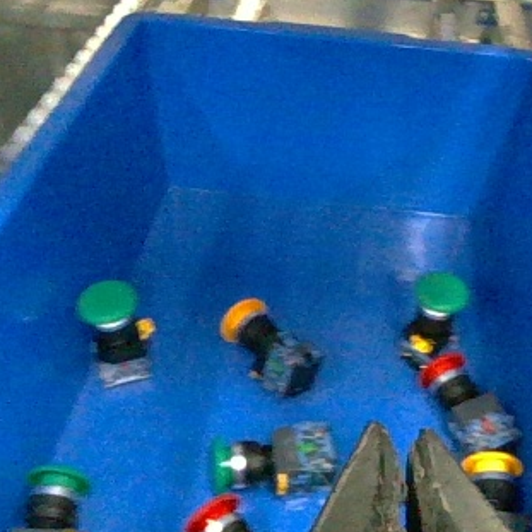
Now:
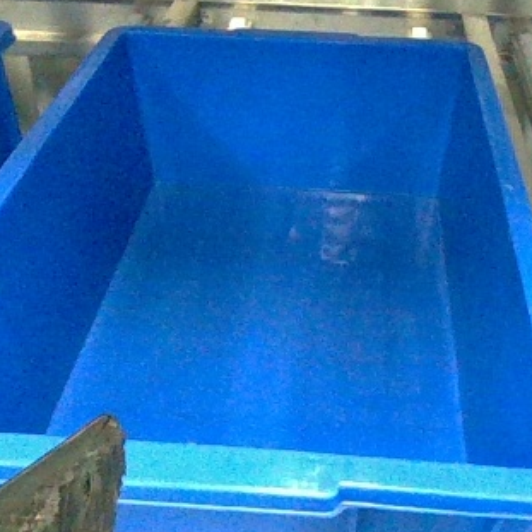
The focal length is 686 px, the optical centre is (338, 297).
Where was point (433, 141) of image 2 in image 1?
[476, 150]
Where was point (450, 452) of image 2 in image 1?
hidden
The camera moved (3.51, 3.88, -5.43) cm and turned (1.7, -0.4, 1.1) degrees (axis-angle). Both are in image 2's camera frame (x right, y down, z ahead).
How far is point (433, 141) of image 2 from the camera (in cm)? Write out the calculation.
Match in image 1: (476, 150)
Lens distortion: small
With the camera's turn undone = (476, 150) rotated by (-1.7, 0.4, -1.1) degrees = (478, 168)
Disparity in x = 478 - 433 = 45 px
Pixels from centre = 478 - 338 = 140 px
Depth = (focal length * move right - pixels from centre * move ahead) / disparity = (686 * 3.51 - 140 * (-5.43)) / 45 = (2407.86 - (-760.2)) / 45 = 3168.06 / 45 = 70.4 cm
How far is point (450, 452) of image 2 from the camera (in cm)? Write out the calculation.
Match in image 1: hidden, so can't triangulate
Depth ~ 49.7 cm
